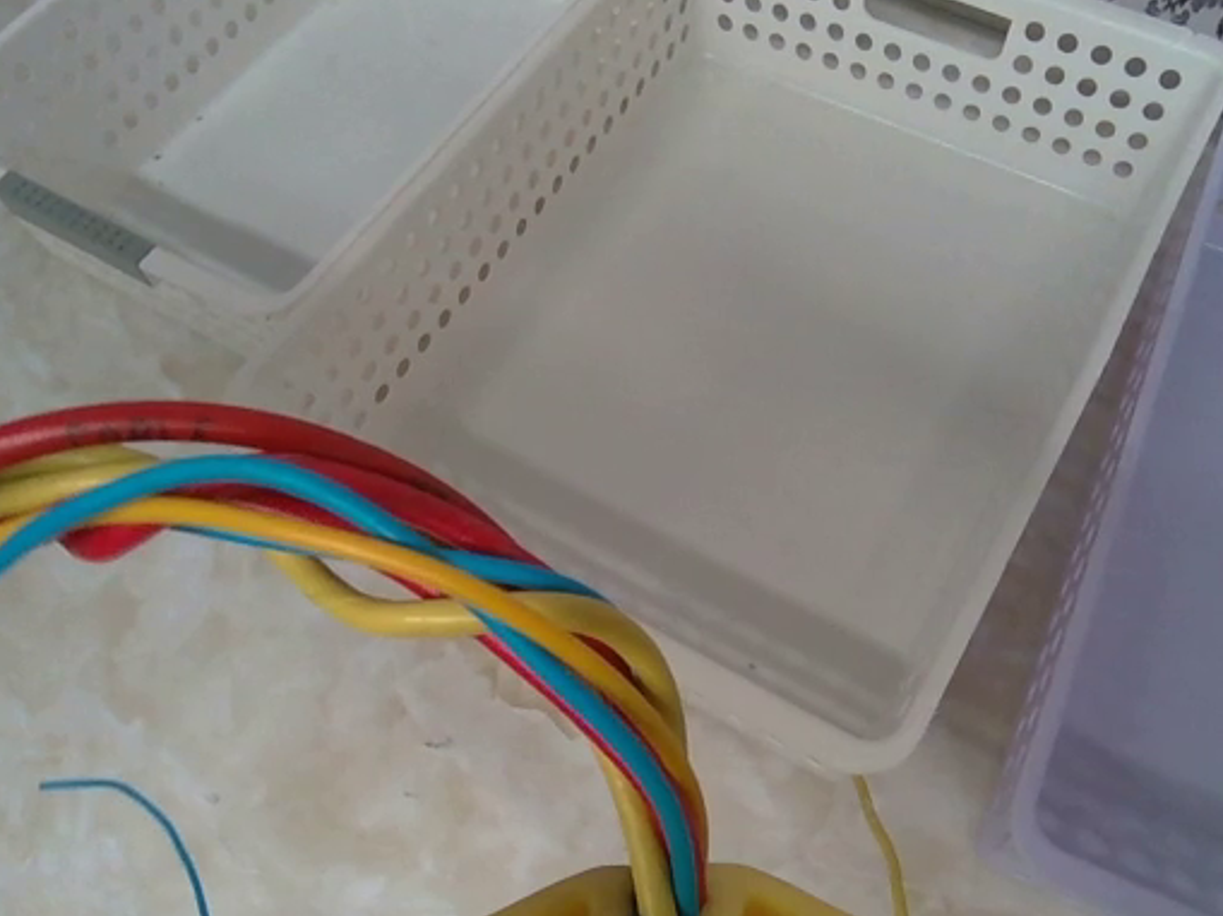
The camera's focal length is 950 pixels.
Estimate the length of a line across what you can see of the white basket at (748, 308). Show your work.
Physical size ≈ 25.1 cm
Opposite edges: (463, 133), (1067, 429)
Size in pixels = √((1067 - 463)² + (429 - 133)²) = 673 px
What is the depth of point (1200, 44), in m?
0.376
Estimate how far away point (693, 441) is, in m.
0.399
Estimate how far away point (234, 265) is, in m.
0.448
